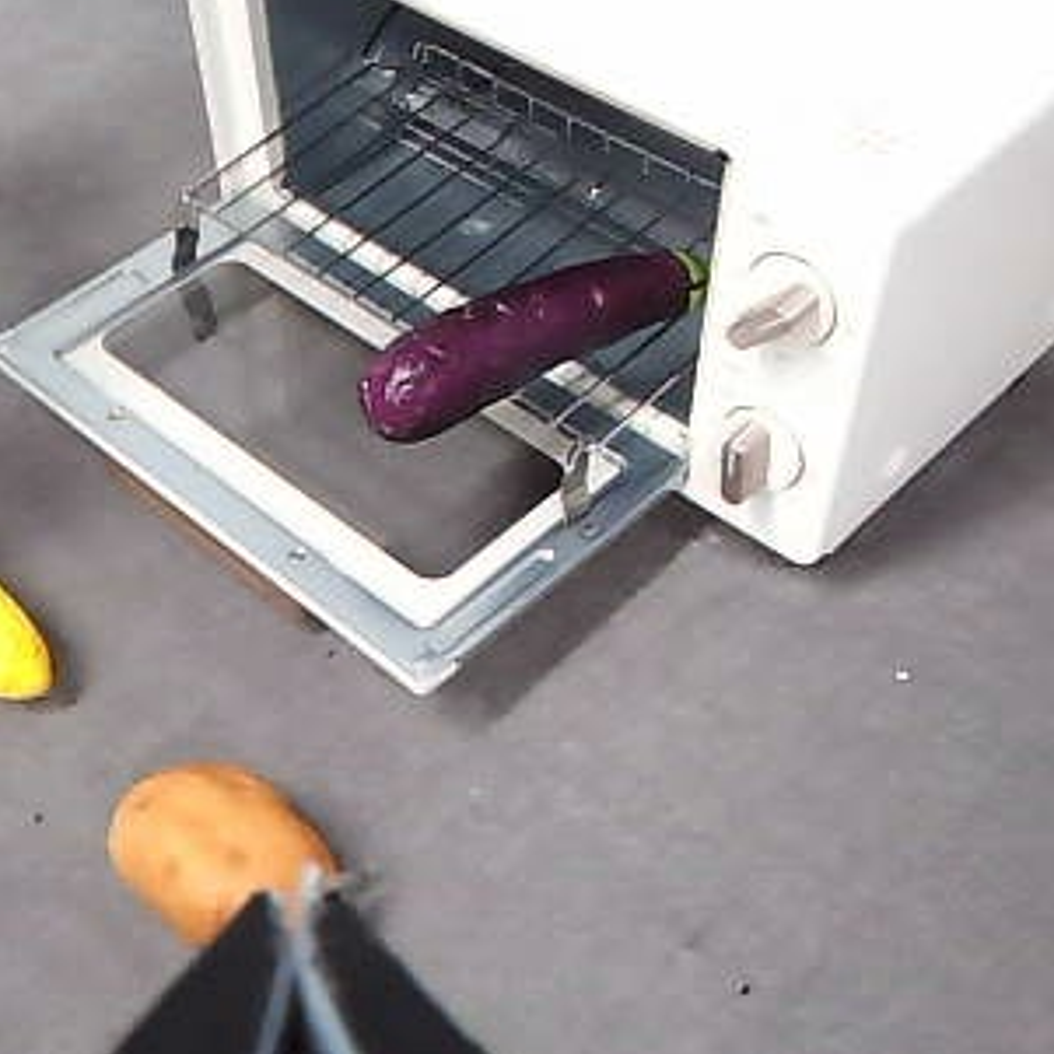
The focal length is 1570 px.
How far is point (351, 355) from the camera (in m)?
0.776
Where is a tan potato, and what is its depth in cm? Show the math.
Pixel: (208, 838)
Edge pixels: (129, 886), (286, 799)
Span in pixels = √((286 − 129)² + (886 − 799)²) = 179 px
Real span ≈ 6.5 cm
Depth = focal length × real span / span in pixels = 1570 × 6.5 / 179 = 57.0 cm
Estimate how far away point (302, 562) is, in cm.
64.4
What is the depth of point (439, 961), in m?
0.582
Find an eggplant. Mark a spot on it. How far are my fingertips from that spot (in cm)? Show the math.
Where the fingertips would meet: at (300, 930), depth ≈ 13.4 cm
Eggplant: at (488, 348), depth ≈ 60.6 cm
Forward = object depth − fingertip depth = 60.6 − 13.4 = 47.2 cm
Right of the fingertips ≈ 7.2 cm
Down from the fingertips ≈ -13.3 cm
Distance = √(forward² + right² + down²) = √(47.2² + 7.2² + (-13.3)²) = 49.6 cm
